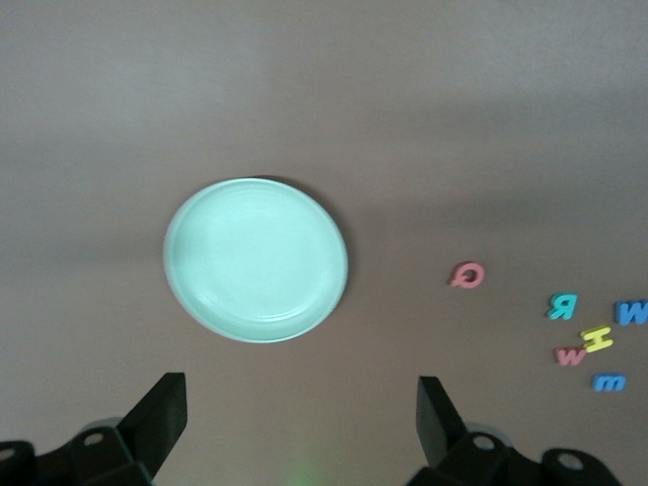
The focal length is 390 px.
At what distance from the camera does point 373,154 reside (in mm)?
418

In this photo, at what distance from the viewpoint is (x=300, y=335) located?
500 millimetres

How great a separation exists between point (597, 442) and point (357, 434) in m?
0.351

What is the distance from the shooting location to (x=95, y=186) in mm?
431

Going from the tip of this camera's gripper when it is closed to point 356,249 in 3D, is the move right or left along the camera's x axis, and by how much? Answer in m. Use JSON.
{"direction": "right", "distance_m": 0.045}

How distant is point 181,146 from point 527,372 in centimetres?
51.4

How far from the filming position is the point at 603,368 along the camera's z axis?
520mm

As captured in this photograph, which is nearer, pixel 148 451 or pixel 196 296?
pixel 148 451

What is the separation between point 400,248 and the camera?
0.457 m

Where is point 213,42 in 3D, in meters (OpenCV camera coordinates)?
(-0.111, -0.200, 0.379)

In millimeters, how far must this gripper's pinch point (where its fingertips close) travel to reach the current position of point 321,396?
398

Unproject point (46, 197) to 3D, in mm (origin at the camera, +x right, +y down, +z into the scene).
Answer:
(-314, -55, 435)

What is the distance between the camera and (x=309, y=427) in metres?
0.557

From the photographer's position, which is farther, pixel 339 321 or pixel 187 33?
pixel 339 321

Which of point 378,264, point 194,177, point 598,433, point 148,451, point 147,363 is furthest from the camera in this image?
point 598,433

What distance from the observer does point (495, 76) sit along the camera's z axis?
390 millimetres

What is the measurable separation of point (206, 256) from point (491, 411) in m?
0.441

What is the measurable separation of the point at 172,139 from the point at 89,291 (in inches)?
8.72

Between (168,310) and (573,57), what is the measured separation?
525 mm

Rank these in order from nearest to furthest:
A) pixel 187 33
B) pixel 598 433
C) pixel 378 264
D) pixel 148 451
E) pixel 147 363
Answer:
pixel 148 451 → pixel 187 33 → pixel 378 264 → pixel 147 363 → pixel 598 433

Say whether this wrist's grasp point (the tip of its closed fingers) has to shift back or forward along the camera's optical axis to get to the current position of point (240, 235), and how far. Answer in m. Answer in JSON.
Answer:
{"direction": "forward", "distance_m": 0.283}

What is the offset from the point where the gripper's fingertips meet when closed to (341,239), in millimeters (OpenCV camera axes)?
(27, -71, 287)

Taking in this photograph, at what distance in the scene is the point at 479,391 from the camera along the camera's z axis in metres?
0.534

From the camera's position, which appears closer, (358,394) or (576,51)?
(576,51)

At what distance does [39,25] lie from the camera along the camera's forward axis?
1.226 ft

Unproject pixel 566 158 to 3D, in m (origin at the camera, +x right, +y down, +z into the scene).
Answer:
(0.258, -0.096, 0.419)

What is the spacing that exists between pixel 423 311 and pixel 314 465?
300 mm
